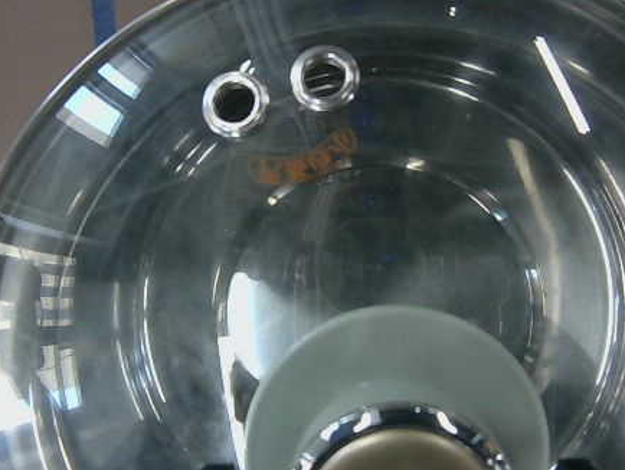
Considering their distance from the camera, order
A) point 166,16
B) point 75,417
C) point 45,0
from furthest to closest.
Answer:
point 45,0
point 75,417
point 166,16

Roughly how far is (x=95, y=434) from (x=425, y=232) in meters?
0.14

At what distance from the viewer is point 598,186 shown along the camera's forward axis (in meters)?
0.22

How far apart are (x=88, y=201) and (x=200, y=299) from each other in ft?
0.25

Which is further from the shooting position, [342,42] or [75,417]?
[75,417]

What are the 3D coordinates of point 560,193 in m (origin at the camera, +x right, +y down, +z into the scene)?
(0.090, -0.015, 0.236)

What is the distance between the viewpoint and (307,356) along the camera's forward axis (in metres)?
0.14

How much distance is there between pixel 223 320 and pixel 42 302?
0.270ft

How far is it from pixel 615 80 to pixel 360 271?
0.13 meters

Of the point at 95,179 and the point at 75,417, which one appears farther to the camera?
the point at 75,417

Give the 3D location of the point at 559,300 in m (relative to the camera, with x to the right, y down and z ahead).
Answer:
(0.096, 0.025, 0.254)

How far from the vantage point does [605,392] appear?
0.785 ft

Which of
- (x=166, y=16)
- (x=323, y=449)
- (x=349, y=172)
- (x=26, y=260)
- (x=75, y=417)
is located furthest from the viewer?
(x=349, y=172)

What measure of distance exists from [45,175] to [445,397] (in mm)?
120

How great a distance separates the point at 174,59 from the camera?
17.9 cm

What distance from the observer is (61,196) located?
187 mm

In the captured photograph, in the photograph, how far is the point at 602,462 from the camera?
0.23 m

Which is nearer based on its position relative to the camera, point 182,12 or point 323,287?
point 182,12

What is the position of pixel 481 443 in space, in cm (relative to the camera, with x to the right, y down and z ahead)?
(3.1, 3.8, 12.1)

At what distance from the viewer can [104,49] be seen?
0.550ft

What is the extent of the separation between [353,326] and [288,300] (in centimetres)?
13.0

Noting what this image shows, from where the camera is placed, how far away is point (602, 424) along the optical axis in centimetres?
23.8

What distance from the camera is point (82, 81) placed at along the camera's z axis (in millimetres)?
170
